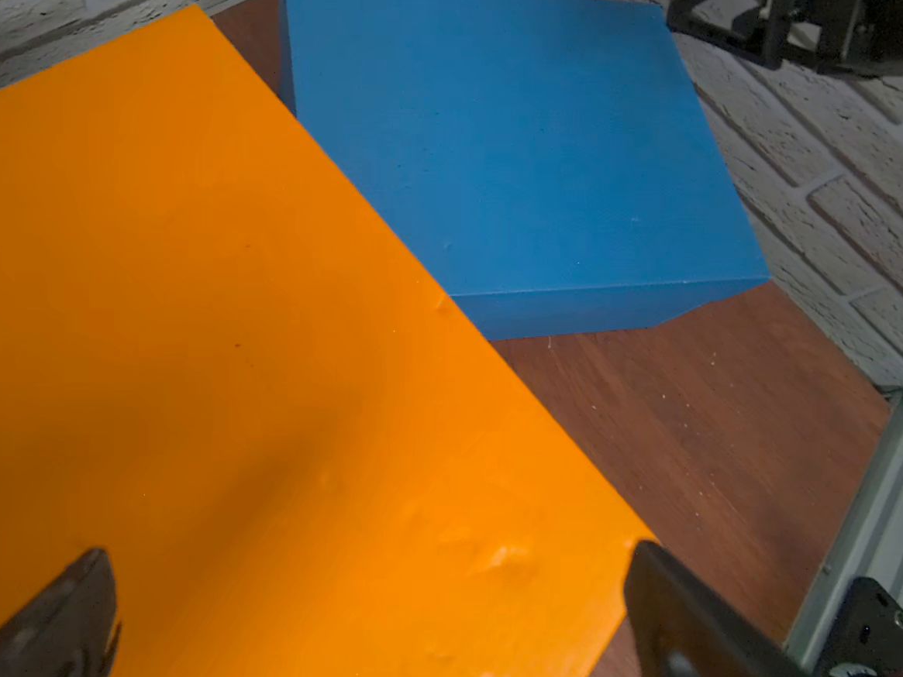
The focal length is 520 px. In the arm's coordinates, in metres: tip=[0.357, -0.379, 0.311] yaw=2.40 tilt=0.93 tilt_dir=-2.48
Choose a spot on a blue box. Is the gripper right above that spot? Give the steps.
Blue box: pixel (513, 150)
Where the gripper would land: (335, 546)
Offset right in the picture ≈ 0.132 m
Offset up in the picture ≈ 0.226 m
Picture right, in the arm's axes = (cos(yaw), sin(yaw)) = (cos(2.40), sin(2.40)) = (-0.737, 0.675)
Picture up, in the arm's axes = (-sin(yaw), cos(yaw)) = (-0.675, -0.737)
Move = offset right × picture right + offset up × picture up = 0.132 × (-0.737, 0.675) + 0.226 × (-0.675, -0.737) = (-0.250, -0.077) m
Goal = tip + move = (0.357, -0.379) + (-0.250, -0.077) = (0.107, -0.456) m
Distance to move = √((-0.250)² + (-0.077)²) = 0.262 m
Lined up (within 0.02 m)? 0.262 ≥ 0.02, so no
